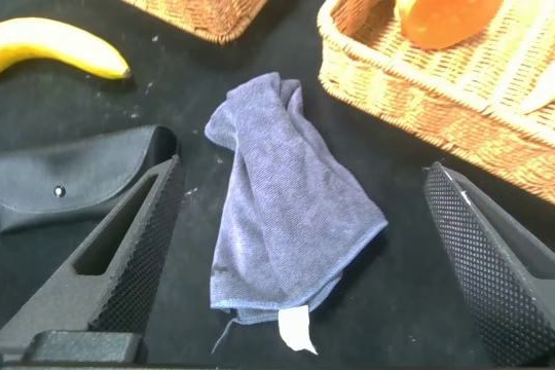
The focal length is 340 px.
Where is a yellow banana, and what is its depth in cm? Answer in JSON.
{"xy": [20, 39], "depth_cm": 33.0}
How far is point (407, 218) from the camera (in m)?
0.256
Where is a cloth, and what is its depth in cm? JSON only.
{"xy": [303, 219], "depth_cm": 24.3}
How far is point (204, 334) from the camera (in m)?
0.248
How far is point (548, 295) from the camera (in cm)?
7.3
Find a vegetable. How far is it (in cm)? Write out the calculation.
Location: (440, 22)
Opposite edges: (401, 24), (485, 24)
Apparent size = 485 - 401 = 84 px
Actual size ≈ 6.7 cm
Depth = focal length × actual size / apparent size = 340 × 6.7 / 84 = 27.1 cm
